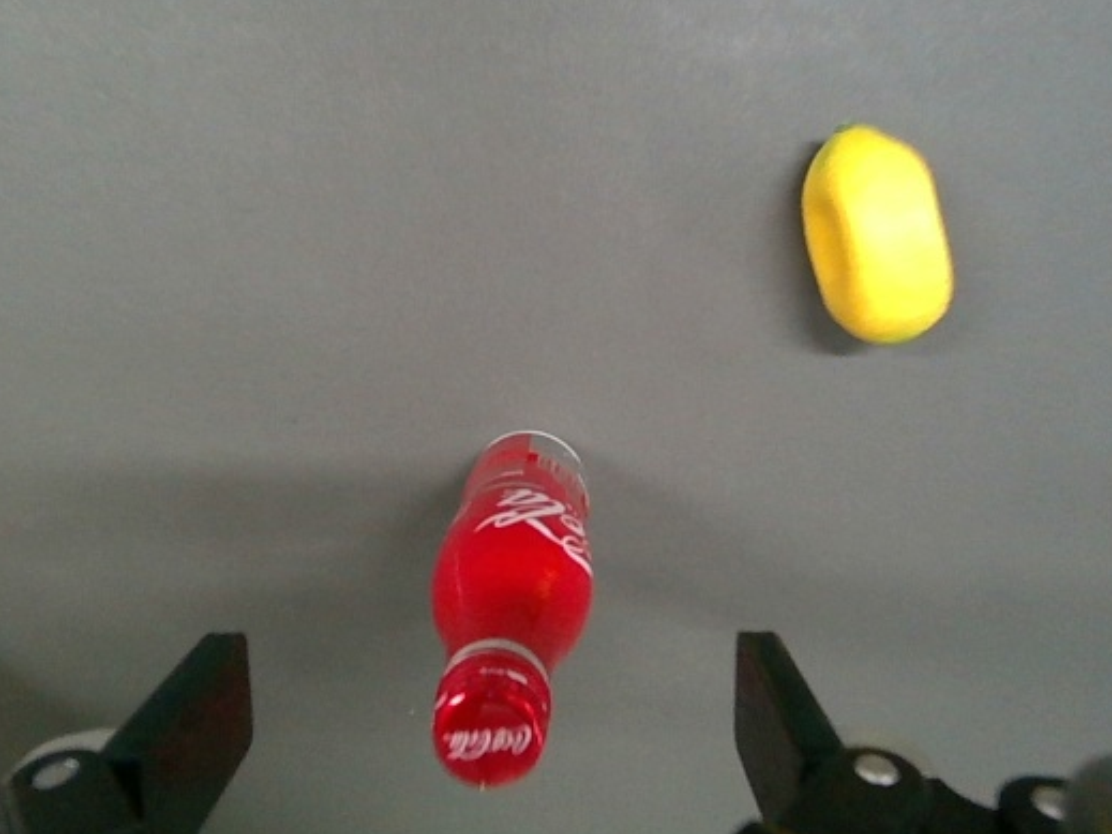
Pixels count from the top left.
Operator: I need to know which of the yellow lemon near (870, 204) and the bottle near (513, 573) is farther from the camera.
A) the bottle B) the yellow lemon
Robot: B)
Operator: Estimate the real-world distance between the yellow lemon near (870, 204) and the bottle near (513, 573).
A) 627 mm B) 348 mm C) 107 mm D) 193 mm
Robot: D)
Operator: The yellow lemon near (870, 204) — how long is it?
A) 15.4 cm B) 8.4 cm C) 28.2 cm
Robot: B)
